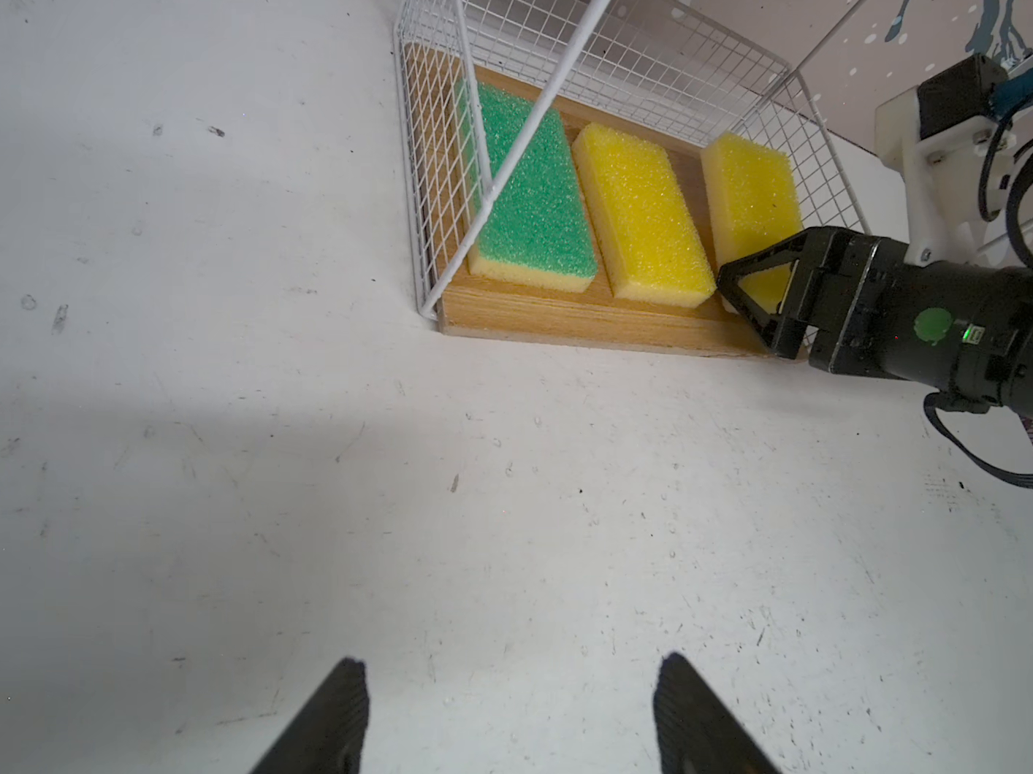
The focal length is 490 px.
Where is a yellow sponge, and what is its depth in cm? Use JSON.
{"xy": [651, 243], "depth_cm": 29.8}
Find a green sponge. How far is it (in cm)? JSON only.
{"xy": [534, 246], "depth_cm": 25.1}
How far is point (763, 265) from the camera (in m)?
0.299
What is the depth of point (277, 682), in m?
0.169
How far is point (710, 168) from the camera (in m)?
0.347
